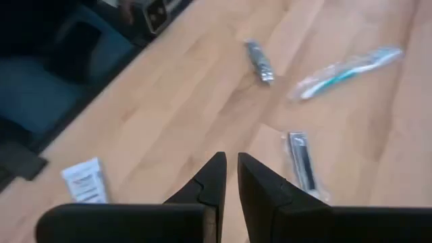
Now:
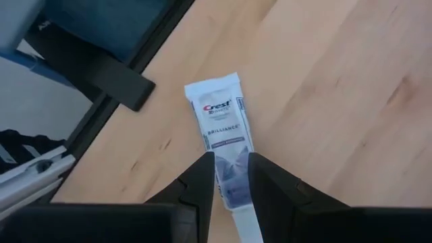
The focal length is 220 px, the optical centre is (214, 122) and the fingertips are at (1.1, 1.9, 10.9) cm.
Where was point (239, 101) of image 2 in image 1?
[97, 173]
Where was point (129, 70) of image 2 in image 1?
[29, 152]
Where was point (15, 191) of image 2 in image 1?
out of view
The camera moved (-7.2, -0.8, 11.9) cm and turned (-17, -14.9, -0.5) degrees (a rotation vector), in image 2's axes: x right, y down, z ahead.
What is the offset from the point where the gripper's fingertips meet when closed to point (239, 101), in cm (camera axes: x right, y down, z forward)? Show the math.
Match in image 1: (97, 173)
Lens distortion: small
Corrected for the turn = (97, 173) rotated by (17, 14.9, 0.5) degrees = (165, 104)
Parallax in x = 165 - 239 = -74 px
Pixels from centre = 165 - 214 = -49 px
Depth = (focal length * move right - pixels from centre * move ahead) / parallax = (220 * (-7.2) - (-49) * 11.9) / (-74) = (-1584 - (-583.1)) / (-74) = -1000.9 / (-74) = 13.5 cm
Right of the camera = (x - centre x) * depth / focal length = (239 - 214) * 13.5 / 220 = 1.5 cm
Down from the camera = (y - centre y) * depth / focal length = (101 - 122) * 13.5 / 220 = -1.3 cm
From the fingertips = (right, down, depth) - fingertips = (1.5, -1.3, 13.5) - (1.1, 1.9, 10.9) = (0.4, -3.2, 2.6) cm
If I closed now, would that point be between the fingertips? no
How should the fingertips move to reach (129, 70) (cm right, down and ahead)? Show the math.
Match in image 1: (29, 152)
Lens distortion: small, but the point shifts too little to triangulate reliably
Estimated depth ~ 15.9 cm
Right of the camera = (x - centre x) * depth / focal length = (129 - 214) * 15.9 / 220 = -6.1 cm
Down from the camera = (y - centre y) * depth / focal length = (70 - 122) * 15.9 / 220 = -3.8 cm
From the fingertips = (right, down, depth) - fingertips = (-6.1, -3.8, 15.9) - (1.1, 1.9, 10.9) = (-7.2, -5.7, 5.0) cm
If I closed now, would that point be between the fingertips? no
